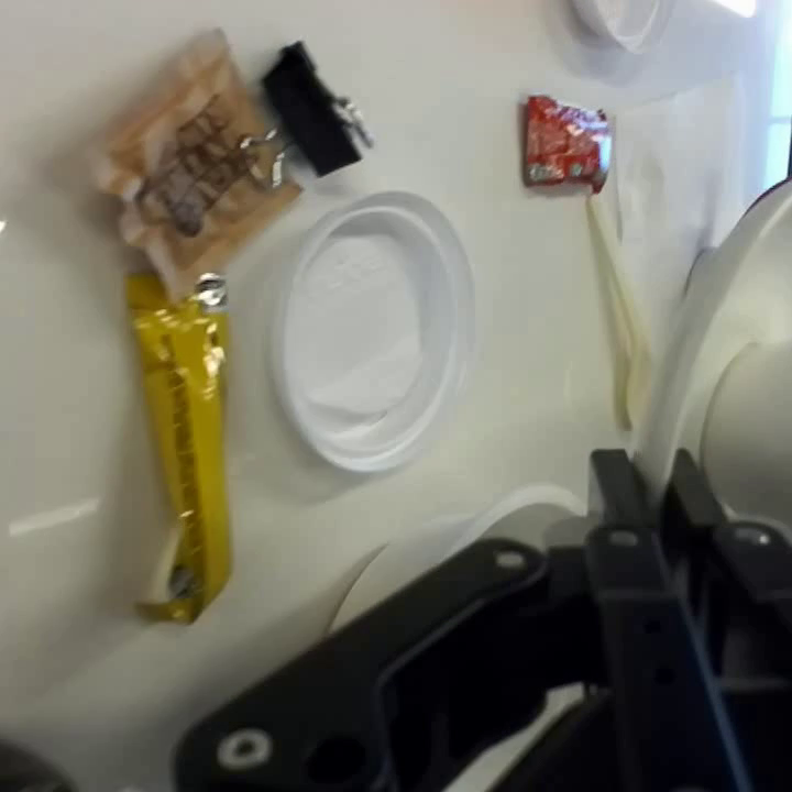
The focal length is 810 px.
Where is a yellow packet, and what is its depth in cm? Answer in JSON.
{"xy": [182, 328], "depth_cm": 21.4}
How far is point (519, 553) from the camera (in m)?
0.123
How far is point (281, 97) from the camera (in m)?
0.228
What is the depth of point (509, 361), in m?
0.355
